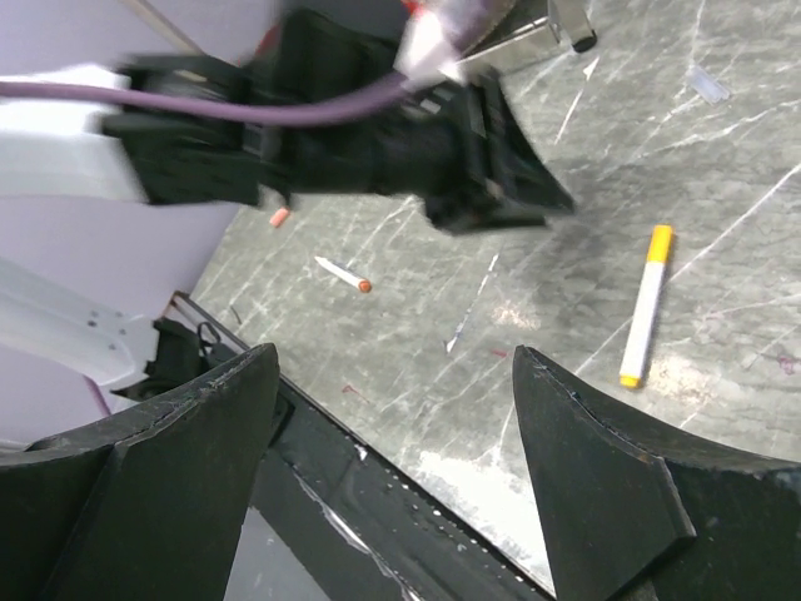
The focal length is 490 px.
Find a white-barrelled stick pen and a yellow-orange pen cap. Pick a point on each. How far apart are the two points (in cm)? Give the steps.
White-barrelled stick pen: at (635, 353), depth ≈ 34.5 cm
Yellow-orange pen cap: at (663, 232), depth ≈ 35.7 cm
Gap across the image ≈ 9.1 cm
Depth gap = 35.7 − 34.5 = 1.2 cm
Distance = √(gap across the image² + depth gap²) = √(9.1² + 1.2²) = 9.2 cm
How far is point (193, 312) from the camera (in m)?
0.754
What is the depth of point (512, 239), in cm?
45.2
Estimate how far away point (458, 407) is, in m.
0.421
